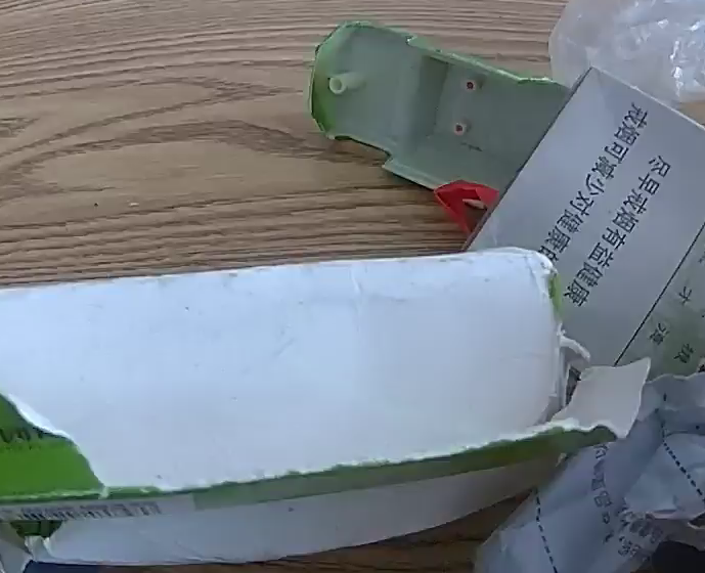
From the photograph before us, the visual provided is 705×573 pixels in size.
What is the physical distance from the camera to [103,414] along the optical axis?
0.069 metres

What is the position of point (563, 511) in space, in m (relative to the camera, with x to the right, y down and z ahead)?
(0.030, 0.032, 0.082)

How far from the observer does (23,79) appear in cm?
20.7

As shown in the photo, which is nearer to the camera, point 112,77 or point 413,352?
point 413,352

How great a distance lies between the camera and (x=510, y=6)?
0.724 feet

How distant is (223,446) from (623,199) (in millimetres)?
88

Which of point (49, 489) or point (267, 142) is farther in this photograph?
point (267, 142)

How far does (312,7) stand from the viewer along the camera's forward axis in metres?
0.221

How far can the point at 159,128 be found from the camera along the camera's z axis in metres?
0.182

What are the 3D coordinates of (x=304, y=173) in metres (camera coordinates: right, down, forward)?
(-0.013, -0.030, 0.168)

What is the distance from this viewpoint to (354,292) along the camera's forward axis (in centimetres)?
7.8

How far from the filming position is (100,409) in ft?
0.226

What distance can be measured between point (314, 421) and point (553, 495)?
38mm

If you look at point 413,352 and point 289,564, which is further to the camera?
point 289,564

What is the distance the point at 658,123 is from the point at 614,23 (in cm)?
7.8

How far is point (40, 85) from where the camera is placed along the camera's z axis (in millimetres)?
203

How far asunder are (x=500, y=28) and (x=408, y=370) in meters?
0.176

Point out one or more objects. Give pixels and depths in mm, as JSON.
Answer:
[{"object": "torn green-and-white carton", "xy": [206, 386], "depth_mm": 71}, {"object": "wooden tabletop", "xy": [62, 120], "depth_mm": 189}]
